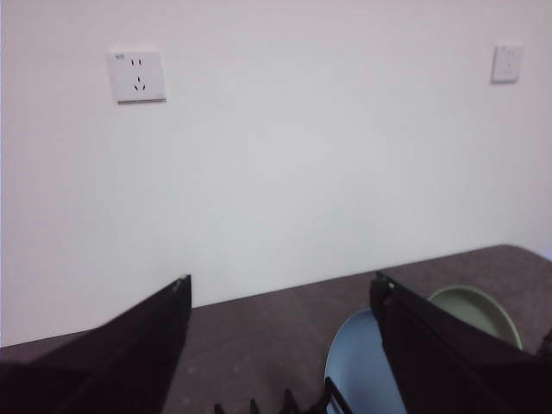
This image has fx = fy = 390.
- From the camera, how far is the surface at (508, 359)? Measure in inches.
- 3.0 in
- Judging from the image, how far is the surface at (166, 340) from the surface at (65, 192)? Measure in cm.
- 73.8 cm
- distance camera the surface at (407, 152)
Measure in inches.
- 36.7 in
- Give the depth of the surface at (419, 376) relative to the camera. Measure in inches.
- 3.9 in
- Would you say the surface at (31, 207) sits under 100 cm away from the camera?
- Yes
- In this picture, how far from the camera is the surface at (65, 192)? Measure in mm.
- 740 mm
